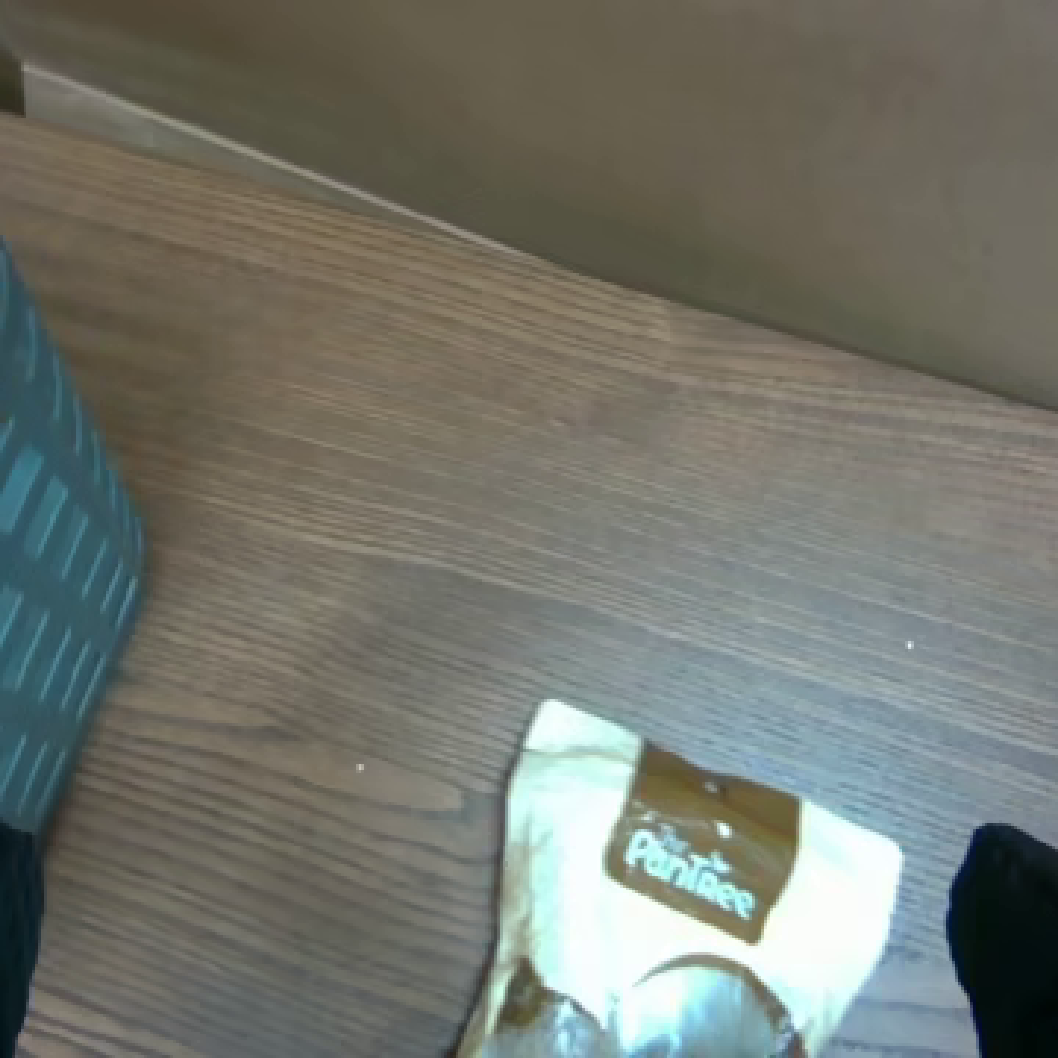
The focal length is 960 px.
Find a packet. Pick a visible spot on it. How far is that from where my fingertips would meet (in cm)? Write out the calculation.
Where the fingertips would meet: pixel (475, 869), depth ≈ 9.5 cm
Packet: pixel (695, 912), depth ≈ 35.5 cm
Forward = object depth - fingertip depth = 35.5 - 9.5 = 26.0 cm
Right of the fingertips ≈ 7.9 cm
Down from the fingertips ≈ 10.8 cm
Distance = √(forward² + right² + down²) = √(26.0² + 7.9² + 10.8²) = 29.2 cm
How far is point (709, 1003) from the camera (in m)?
0.35
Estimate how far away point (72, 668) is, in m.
0.33
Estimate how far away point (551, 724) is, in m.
0.40
